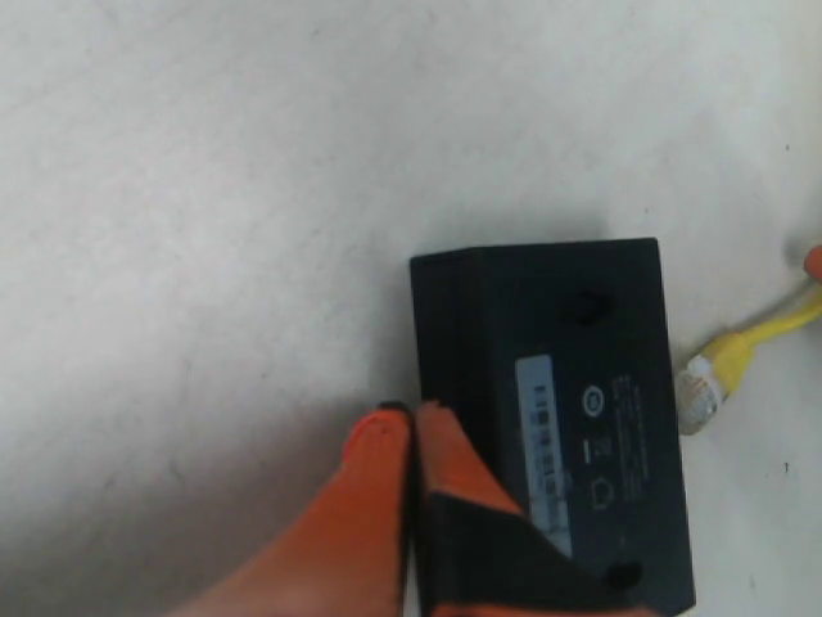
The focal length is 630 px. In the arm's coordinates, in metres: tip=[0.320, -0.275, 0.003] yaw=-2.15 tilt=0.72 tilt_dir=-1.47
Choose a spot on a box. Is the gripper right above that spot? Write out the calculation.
Box: pixel (564, 333)
Where the gripper would land: (399, 443)
Offset right in the image ≈ 0.021 m
Offset up in the image ≈ 0.021 m
Image right, in the arm's axes = (cos(yaw), sin(yaw)) = (cos(-2.15), sin(-2.15)) = (-0.547, -0.837)
Image up, in the arm's axes = (-sin(yaw), cos(yaw)) = (0.837, -0.547)
Move = offset right × image right + offset up × image up = 0.021 × (-0.547, -0.837) + 0.021 × (0.837, -0.547) = (0.006, -0.029) m
Goal = tip + move = (0.320, -0.275) + (0.006, -0.029) = (0.326, -0.304) m
Length of the move = √(0.006² + (-0.029)²) = 0.030 m
Lined up (within 0.02 m)? 0.030 ≥ 0.02, so no
